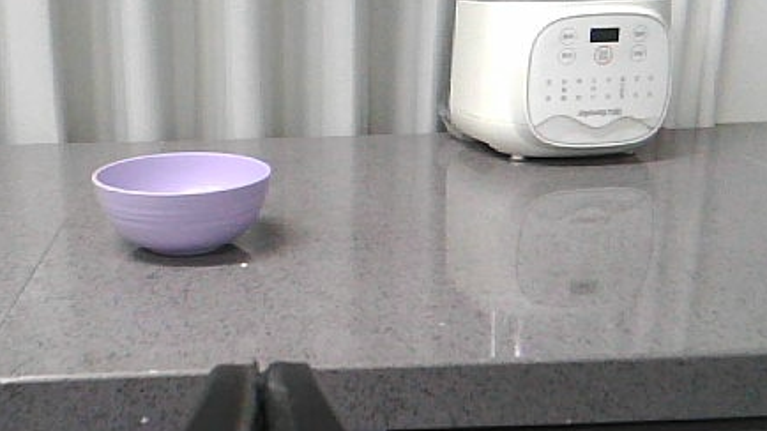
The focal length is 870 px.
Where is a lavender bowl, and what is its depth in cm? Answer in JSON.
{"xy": [181, 202], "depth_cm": 60.1}
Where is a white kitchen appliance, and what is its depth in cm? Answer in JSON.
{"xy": [561, 34], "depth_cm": 86.1}
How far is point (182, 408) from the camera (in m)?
0.476
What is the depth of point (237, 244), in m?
0.673
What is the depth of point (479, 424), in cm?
49.0
